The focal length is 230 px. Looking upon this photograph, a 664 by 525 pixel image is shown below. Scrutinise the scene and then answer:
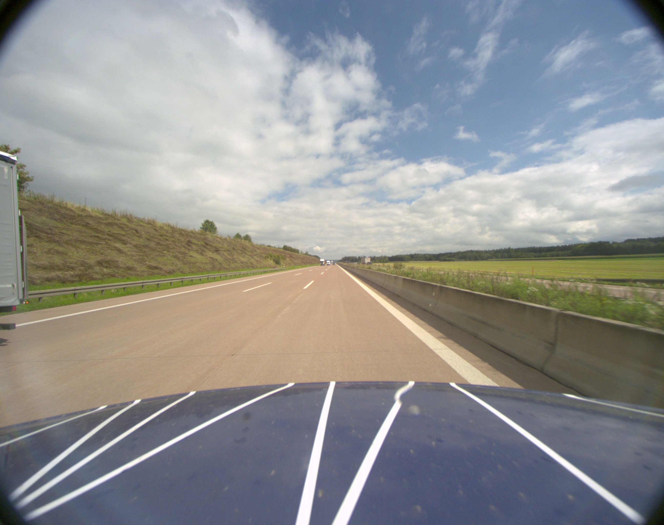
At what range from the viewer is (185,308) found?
959 centimetres

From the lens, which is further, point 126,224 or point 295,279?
point 126,224

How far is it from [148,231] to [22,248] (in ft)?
108

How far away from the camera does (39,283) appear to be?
5.13 meters

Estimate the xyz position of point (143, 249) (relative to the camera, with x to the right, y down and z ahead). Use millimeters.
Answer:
(-20922, -1770, 25639)

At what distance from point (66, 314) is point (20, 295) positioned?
19.6 ft

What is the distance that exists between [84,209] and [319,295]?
103ft

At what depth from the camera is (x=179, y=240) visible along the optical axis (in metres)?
35.9

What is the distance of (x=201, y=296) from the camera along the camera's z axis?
12.8 meters

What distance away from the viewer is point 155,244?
2904 centimetres

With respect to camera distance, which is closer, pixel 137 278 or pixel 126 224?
pixel 137 278

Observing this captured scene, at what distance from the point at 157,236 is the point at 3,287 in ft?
108

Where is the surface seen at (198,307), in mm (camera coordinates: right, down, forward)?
(-5522, 1742, 9572)

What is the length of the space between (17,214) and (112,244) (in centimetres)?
2344

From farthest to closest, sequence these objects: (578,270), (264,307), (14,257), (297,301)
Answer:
(578,270), (297,301), (264,307), (14,257)

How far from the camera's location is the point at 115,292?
13.4 m

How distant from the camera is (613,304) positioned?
422 centimetres

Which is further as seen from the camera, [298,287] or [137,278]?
[137,278]

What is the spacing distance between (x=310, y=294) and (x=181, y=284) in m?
16.5

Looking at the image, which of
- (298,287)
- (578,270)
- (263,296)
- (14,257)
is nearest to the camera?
(14,257)

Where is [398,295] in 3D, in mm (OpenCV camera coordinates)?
(2836, 1340, 10192)

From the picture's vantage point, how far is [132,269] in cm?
2066

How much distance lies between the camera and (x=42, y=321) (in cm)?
805
